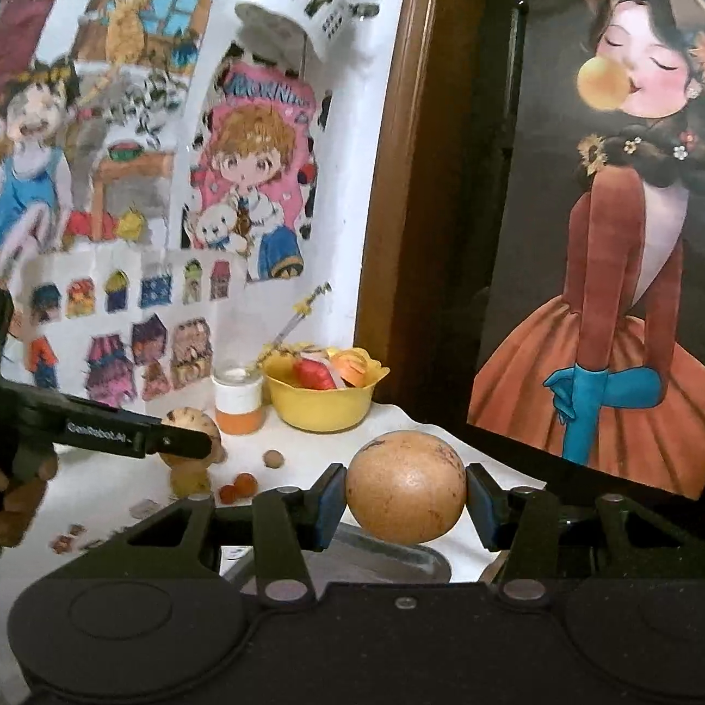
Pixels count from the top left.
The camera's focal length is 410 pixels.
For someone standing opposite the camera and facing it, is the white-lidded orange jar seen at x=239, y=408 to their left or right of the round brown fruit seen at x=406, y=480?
right
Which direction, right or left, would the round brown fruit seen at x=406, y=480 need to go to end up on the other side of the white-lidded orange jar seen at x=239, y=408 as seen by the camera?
left
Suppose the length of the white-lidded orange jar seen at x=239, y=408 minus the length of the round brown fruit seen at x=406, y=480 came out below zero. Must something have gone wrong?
yes
